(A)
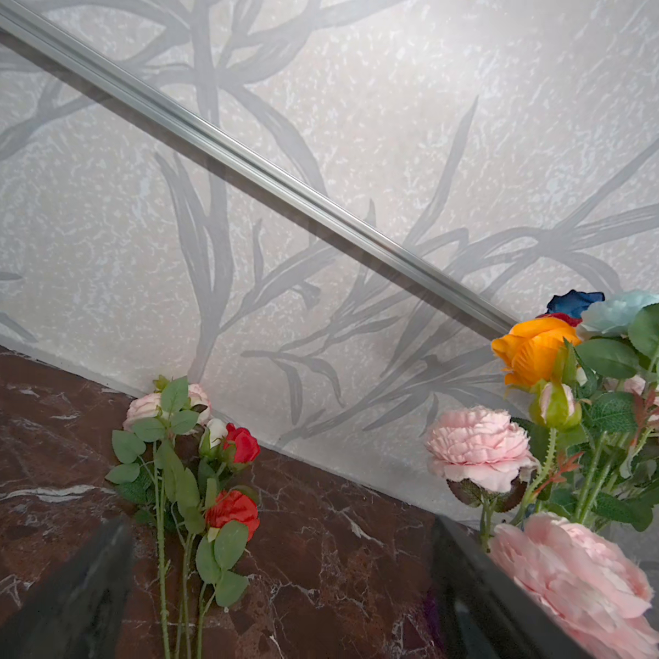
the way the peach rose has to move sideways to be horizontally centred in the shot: left.
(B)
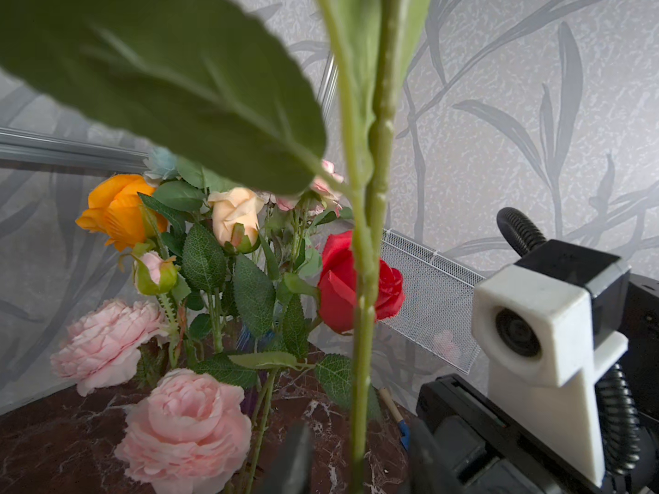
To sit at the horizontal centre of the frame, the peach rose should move right.
